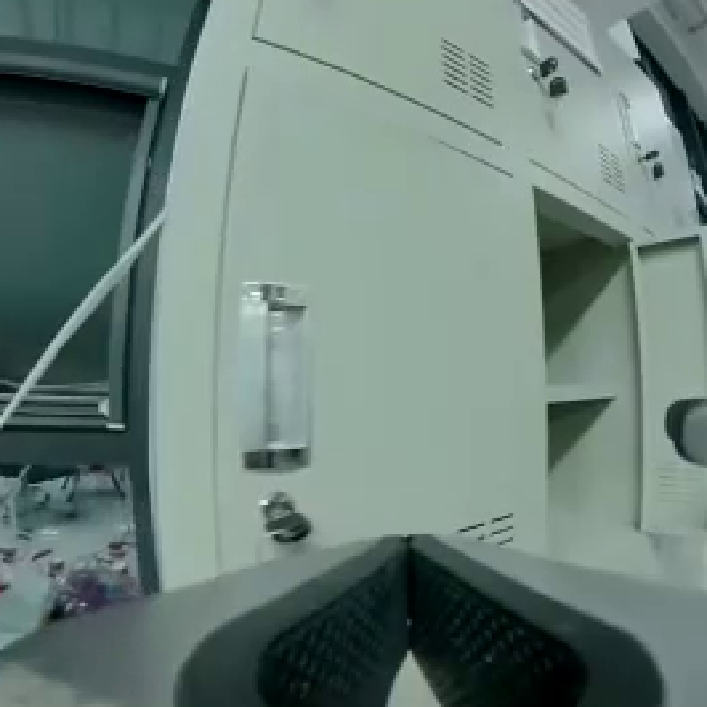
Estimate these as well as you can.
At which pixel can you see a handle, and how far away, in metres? (277, 373), 0.228 m
